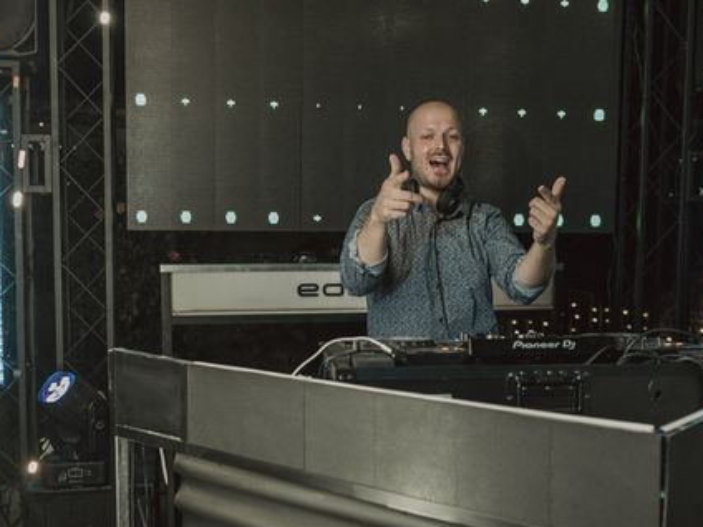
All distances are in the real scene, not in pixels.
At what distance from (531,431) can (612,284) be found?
4.60 metres

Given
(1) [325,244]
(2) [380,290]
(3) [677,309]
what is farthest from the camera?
(1) [325,244]

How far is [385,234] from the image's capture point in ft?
6.56

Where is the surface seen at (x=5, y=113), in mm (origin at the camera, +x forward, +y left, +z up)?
(3921, 1651, 714)

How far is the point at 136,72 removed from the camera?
4.22 m

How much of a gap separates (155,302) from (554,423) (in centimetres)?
465

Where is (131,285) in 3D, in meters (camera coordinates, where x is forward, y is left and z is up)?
(5.13, 1.39, -0.14)

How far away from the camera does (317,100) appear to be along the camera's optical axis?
4.40 m

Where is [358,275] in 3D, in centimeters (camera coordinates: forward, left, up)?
(210, -2, -3)

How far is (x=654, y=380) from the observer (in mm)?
1173

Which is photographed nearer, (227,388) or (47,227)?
(227,388)

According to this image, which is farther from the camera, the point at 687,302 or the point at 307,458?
the point at 687,302

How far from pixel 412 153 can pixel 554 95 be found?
252 centimetres

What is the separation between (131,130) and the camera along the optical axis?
4.24 meters

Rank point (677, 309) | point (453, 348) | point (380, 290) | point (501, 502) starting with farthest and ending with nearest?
point (677, 309), point (380, 290), point (453, 348), point (501, 502)

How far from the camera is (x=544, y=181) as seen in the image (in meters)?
4.58

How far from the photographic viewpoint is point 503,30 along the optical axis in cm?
450

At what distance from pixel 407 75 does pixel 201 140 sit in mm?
1162

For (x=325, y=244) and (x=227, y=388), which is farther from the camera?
(x=325, y=244)

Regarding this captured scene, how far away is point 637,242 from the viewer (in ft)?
14.5

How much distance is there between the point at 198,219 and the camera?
4308mm

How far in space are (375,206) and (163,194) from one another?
2707mm

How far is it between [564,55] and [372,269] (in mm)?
2989
